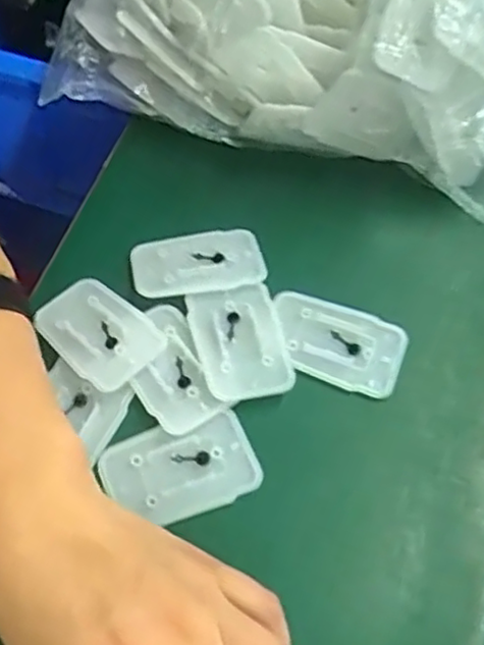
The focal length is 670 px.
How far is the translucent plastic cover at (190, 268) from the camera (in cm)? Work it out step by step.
Edge pixels: (131, 271), (262, 255)
True size: about 7.0 cm
Apparent size = sqrt((262 - 131)^2 + (271 - 255)^2) = 132 px
Distance = focal length * true size / apparent size = 670 * 7.0 / 132 = 35.5 cm
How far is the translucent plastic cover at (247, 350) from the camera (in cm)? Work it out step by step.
Edge pixels: (223, 291), (256, 398)
True size: about 5.6 cm
Apparent size = sqrt((256 - 223)^2 + (398 - 291)^2) = 112 px
Distance = focal length * true size / apparent size = 670 * 5.6 / 112 = 33.5 cm
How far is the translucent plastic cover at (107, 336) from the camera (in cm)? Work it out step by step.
Edge pixels: (61, 292), (139, 372)
True size: about 5.6 cm
Apparent size = sqrt((139 - 61)^2 + (372 - 292)^2) = 112 px
Distance = focal length * true size / apparent size = 670 * 5.6 / 112 = 33.5 cm
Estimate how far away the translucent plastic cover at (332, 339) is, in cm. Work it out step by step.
Edge pixels: (273, 304), (407, 345)
True size: about 7.0 cm
Apparent size = sqrt((407 - 273)^2 + (345 - 304)^2) = 140 px
Distance = focal length * true size / apparent size = 670 * 7.0 / 140 = 33.5 cm
